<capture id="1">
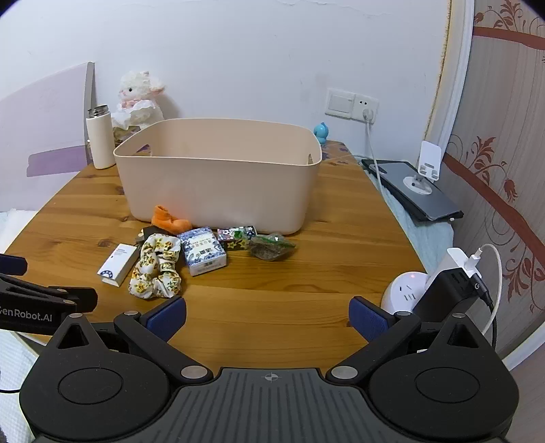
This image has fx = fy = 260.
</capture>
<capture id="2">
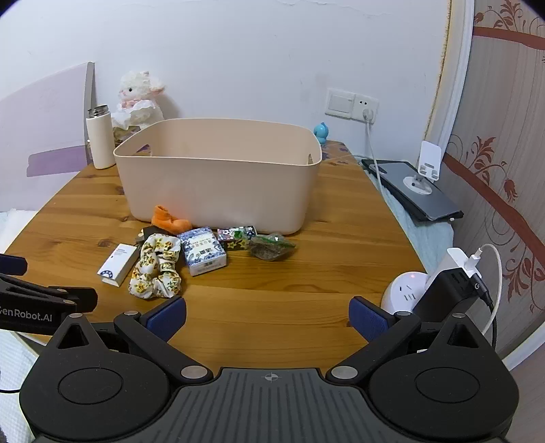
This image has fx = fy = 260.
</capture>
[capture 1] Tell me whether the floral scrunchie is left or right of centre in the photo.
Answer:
left
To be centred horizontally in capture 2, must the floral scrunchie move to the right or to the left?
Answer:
right
